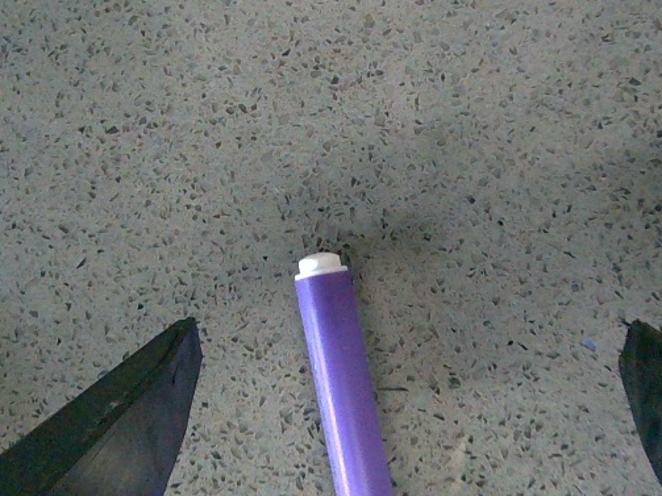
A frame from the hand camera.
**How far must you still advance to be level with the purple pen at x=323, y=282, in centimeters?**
Approximately 3.8 centimeters.

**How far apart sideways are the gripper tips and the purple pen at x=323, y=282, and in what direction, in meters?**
0.018 meters to the left.

